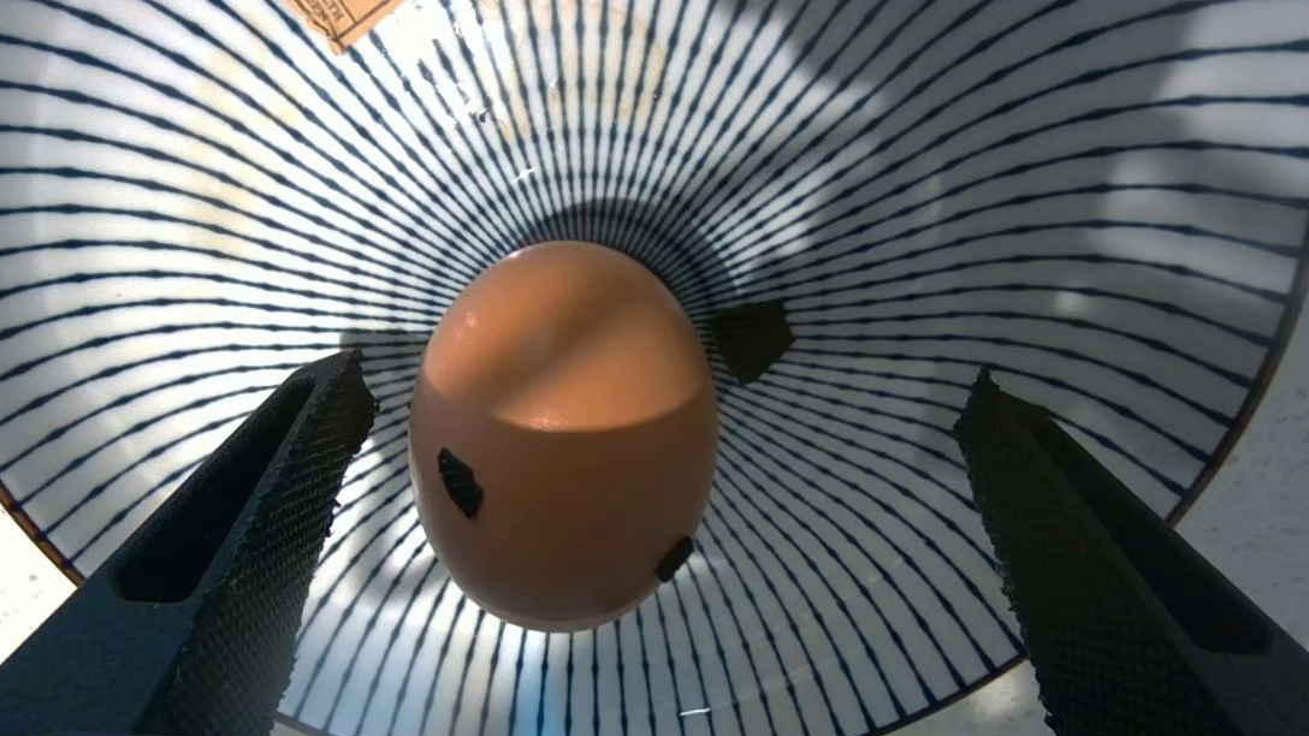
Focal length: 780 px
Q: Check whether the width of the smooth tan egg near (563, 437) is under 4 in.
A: yes
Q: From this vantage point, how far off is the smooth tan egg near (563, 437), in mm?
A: It's roughly 95 mm from the lens.
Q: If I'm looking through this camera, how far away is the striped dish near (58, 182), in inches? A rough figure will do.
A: 4 in, roughly.
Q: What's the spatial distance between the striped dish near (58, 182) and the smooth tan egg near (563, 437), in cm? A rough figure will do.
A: My estimate is 8 cm.
